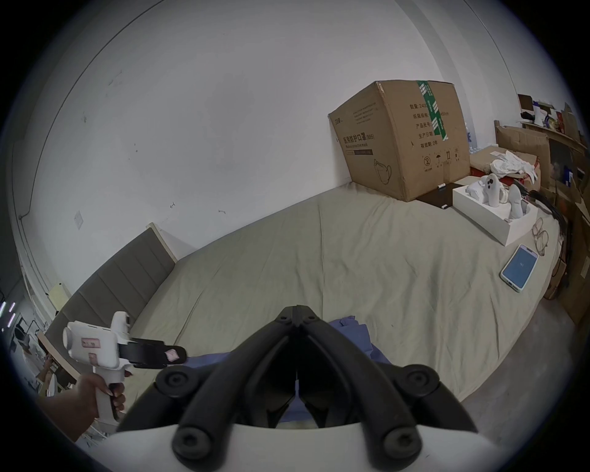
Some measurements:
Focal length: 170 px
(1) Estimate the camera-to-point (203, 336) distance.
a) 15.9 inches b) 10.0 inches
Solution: a
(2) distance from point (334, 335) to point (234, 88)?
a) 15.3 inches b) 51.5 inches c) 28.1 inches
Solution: b
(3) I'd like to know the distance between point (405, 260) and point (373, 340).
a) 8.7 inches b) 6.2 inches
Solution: a
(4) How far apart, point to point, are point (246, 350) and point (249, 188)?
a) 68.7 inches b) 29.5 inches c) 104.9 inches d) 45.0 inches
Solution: d
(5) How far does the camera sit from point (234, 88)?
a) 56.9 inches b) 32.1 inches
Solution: b
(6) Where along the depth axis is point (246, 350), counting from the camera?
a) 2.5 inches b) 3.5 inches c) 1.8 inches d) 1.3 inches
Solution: a
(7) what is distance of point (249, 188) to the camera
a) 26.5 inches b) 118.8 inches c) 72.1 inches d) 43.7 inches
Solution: d
